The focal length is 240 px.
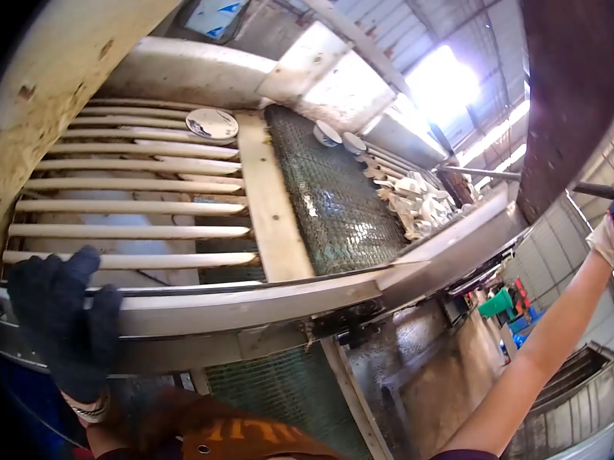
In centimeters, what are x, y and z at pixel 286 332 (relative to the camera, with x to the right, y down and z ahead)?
(-4.4, 20.5, 44.2)

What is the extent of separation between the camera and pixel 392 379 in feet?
6.221

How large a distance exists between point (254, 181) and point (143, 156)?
303 mm

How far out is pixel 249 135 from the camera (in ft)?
2.021

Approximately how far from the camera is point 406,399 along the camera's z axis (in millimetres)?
1830

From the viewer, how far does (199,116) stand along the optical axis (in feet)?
1.857

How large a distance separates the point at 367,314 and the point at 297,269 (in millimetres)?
161

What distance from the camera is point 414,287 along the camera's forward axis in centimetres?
45.6

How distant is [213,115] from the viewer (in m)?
0.588

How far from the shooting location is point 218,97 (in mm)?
636

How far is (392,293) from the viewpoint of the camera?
0.439 metres

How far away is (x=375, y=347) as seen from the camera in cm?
207.8

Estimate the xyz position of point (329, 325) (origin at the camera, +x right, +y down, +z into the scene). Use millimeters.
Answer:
(47, 217, 505)

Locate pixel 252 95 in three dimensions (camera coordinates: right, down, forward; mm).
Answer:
(-187, -435, 666)
